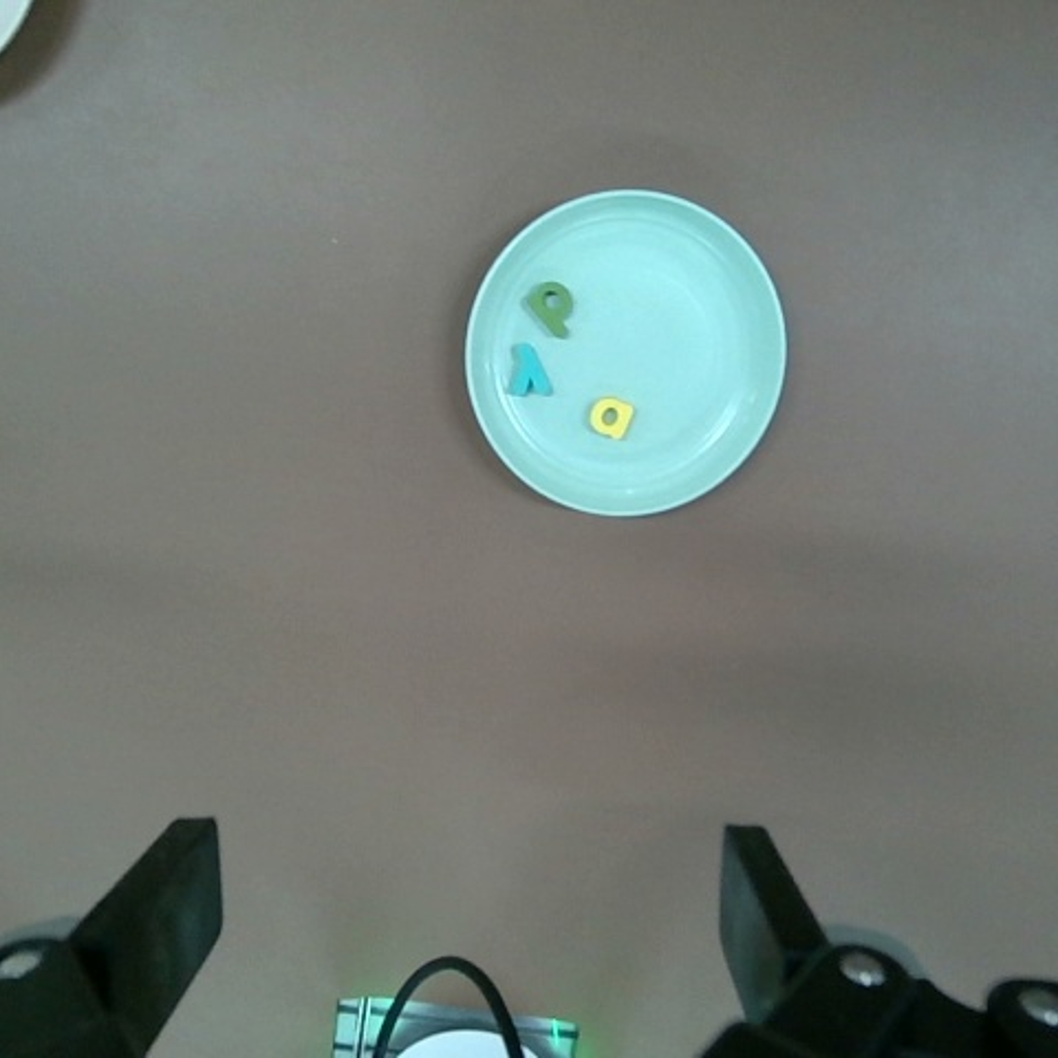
I need the width of the blue plate. Report lengths in millimetres. -> 198
distance camera the blue plate
Report lengths in millimetres. -> 543
